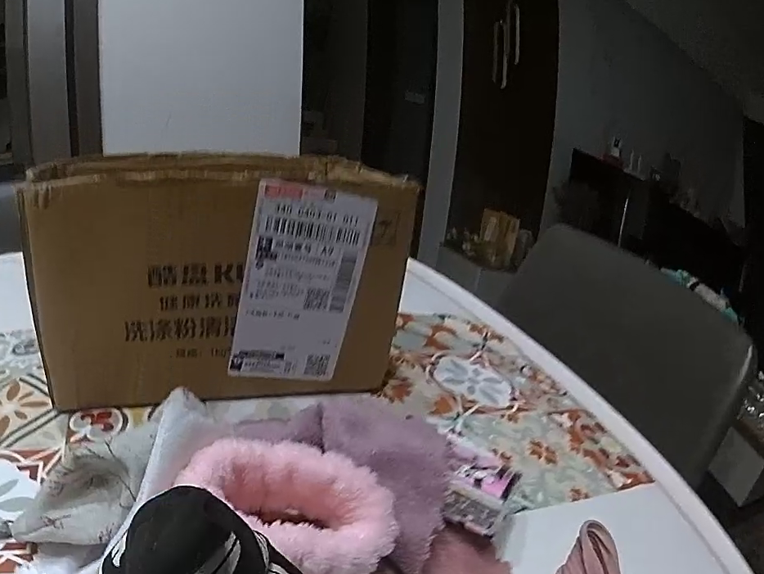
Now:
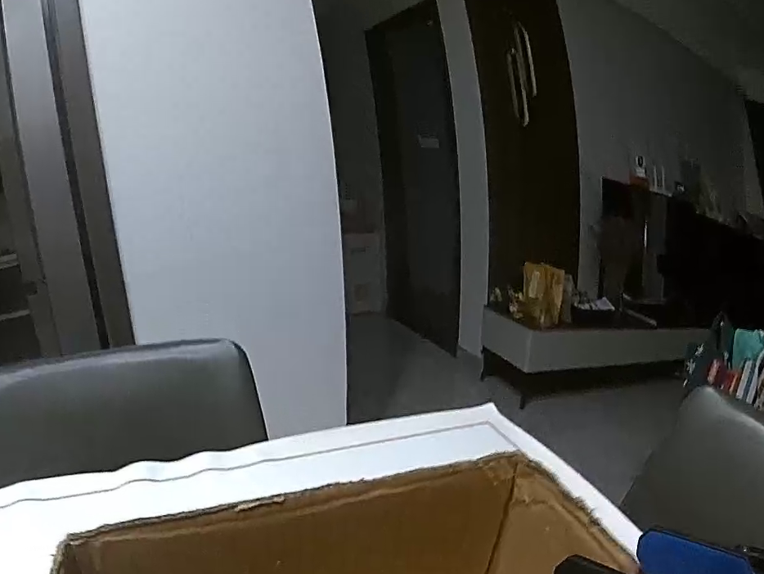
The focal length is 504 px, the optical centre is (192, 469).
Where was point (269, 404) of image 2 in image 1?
hidden
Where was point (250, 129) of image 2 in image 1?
[230, 49]
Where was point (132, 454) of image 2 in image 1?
hidden
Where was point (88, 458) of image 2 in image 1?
hidden
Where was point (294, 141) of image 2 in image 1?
[267, 63]
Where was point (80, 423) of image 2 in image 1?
hidden
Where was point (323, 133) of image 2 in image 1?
[294, 59]
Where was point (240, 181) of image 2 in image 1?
[215, 90]
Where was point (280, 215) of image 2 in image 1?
[247, 122]
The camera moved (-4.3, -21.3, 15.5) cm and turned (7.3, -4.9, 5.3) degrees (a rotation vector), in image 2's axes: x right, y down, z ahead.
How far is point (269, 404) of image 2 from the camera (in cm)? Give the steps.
Match in image 1: hidden, so can't triangulate
Depth by eye ≈ 143.4 cm
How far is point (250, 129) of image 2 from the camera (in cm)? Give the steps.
Match in image 1: (230, 49)
Lens distortion: too large to triangulate
Depth by eye ≈ 102.8 cm
